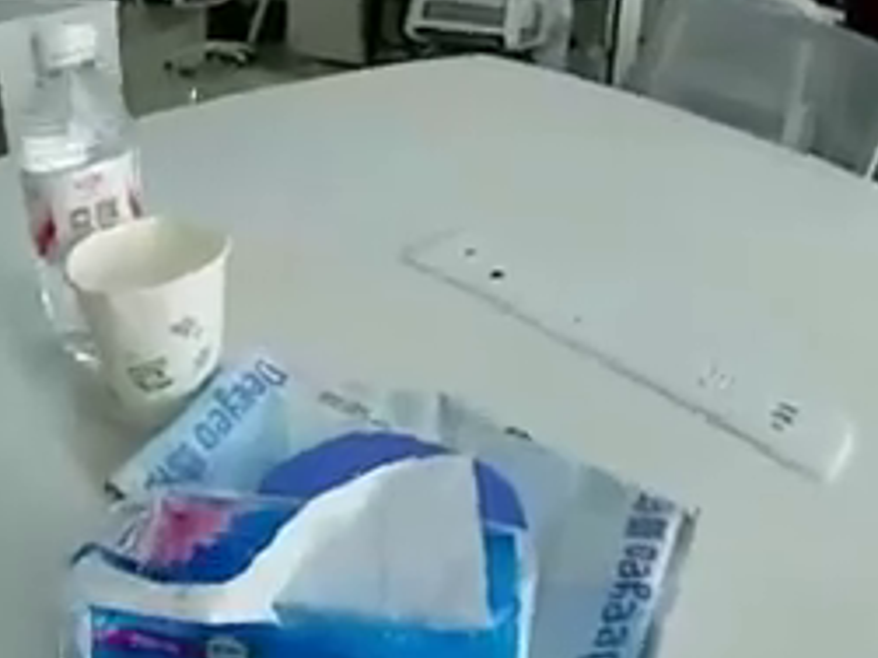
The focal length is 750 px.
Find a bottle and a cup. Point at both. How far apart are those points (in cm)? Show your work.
Bottle: at (75, 138), depth ≈ 31.4 cm
Cup: at (145, 327), depth ≈ 30.4 cm
Gap in the image plane ≈ 9.9 cm
Depth gap = 31.4 − 30.4 = 1.0 cm
Total distance = √(gap in the image plane² + depth gap²) = √(9.9² + 1.0²) = 10.0 cm
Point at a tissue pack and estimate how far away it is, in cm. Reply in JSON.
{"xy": [323, 642], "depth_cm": 18.8}
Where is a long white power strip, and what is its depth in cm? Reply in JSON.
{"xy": [729, 379], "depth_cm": 38.3}
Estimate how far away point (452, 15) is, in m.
2.499
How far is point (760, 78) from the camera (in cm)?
88.7
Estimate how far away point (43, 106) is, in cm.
30.9
